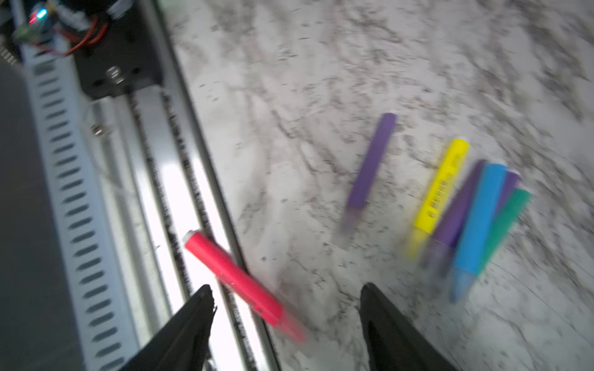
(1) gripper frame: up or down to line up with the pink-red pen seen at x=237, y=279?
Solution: Down
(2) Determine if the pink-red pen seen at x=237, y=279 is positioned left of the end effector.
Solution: Yes
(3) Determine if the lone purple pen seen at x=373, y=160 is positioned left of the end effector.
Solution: No
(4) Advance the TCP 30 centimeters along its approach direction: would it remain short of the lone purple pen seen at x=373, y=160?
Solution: No
